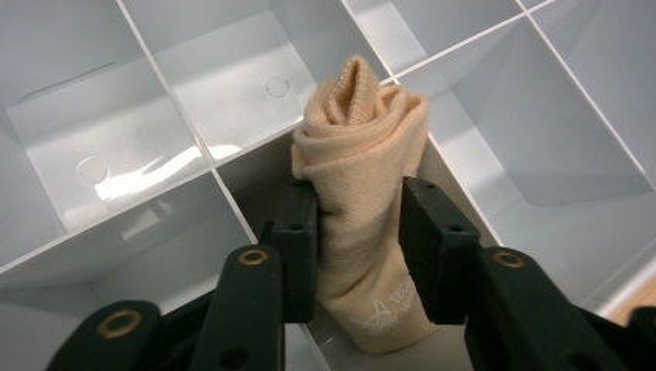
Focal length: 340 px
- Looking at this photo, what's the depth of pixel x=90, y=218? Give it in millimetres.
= 131
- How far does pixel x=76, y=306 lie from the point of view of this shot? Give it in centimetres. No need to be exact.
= 11
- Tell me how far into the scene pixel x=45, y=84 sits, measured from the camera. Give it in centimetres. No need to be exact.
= 14
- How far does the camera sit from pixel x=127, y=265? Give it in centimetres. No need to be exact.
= 13
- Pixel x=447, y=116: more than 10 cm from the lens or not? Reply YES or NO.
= YES
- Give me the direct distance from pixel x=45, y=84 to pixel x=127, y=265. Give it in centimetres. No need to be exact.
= 8
